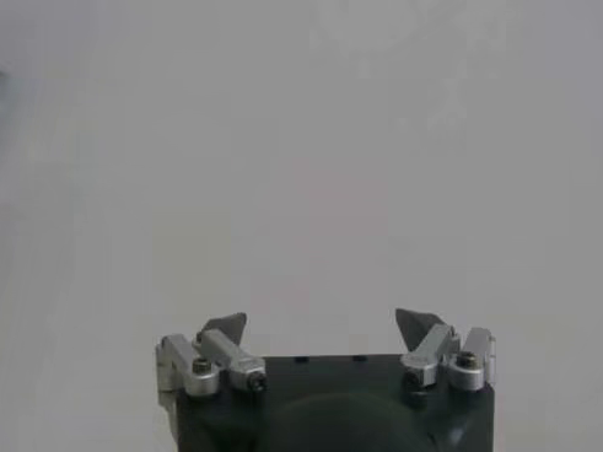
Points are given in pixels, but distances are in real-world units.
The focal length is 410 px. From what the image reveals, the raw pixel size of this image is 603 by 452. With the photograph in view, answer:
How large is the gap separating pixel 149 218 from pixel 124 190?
0.072 m

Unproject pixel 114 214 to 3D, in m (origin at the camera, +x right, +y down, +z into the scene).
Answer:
(-0.269, -0.017, 0.589)

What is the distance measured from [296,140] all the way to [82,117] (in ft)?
1.355

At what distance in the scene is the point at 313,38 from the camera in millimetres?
537

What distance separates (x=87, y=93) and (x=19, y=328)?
389mm

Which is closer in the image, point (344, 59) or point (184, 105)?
point (344, 59)

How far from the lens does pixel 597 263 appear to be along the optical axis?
427 mm

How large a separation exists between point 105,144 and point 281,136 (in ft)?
1.038

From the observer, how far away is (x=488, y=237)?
438mm

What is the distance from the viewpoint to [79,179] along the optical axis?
643mm

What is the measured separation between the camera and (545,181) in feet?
1.444

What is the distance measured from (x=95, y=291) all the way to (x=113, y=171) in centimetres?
18.0

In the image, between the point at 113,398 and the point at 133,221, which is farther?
the point at 133,221

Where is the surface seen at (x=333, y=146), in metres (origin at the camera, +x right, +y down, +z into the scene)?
(0.038, -0.094, 0.484)

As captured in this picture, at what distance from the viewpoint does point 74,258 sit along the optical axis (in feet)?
1.960

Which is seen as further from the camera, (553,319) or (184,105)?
(184,105)

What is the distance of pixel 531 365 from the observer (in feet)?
1.389

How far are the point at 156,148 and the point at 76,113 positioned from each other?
0.216m

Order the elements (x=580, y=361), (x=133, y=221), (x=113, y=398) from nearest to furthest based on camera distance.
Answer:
1. (x=580, y=361)
2. (x=113, y=398)
3. (x=133, y=221)

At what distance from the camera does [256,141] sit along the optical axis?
51.8 centimetres

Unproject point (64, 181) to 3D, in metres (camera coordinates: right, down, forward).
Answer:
(-0.379, -0.072, 0.655)

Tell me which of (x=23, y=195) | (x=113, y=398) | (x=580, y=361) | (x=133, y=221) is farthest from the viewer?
(x=23, y=195)

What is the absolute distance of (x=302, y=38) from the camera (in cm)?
54.5
